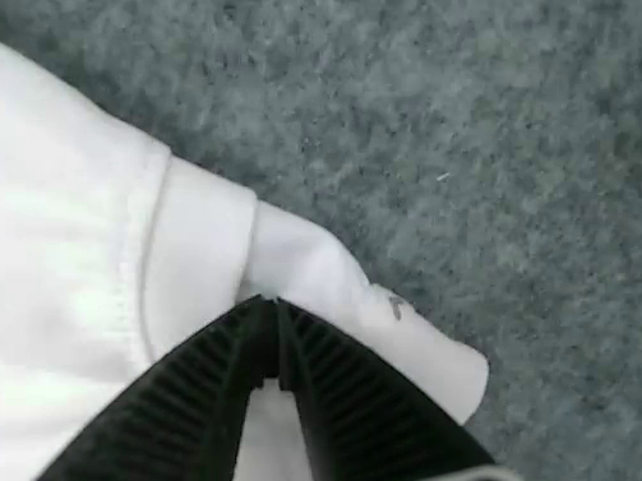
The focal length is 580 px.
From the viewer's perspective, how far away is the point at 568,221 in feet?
0.429

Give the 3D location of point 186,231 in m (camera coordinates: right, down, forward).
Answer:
(-0.027, -0.002, 0.115)

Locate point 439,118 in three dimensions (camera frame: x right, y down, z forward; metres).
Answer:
(0.025, -0.026, 0.121)

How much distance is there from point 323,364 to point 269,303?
0.021 metres

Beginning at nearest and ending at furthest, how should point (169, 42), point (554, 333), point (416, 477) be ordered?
1. point (416, 477)
2. point (169, 42)
3. point (554, 333)

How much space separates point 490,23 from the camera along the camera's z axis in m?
0.117

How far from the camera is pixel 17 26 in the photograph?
0.106m

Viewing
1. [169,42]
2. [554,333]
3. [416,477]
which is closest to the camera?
[416,477]

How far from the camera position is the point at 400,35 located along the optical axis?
115mm

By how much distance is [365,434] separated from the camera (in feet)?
0.301

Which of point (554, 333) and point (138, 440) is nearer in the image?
point (138, 440)

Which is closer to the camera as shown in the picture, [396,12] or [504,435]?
[396,12]

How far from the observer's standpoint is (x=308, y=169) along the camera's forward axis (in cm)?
11.9

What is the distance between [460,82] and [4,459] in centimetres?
12.1

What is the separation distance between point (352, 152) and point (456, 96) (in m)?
0.024

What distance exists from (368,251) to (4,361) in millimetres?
76

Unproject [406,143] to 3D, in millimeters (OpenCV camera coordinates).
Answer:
(18, -20, 121)

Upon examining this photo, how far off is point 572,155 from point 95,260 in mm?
102

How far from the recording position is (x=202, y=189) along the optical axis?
4.50 inches

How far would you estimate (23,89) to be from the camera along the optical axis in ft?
0.345

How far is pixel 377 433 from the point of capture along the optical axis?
92 millimetres

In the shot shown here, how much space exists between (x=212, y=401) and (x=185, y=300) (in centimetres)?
2.7
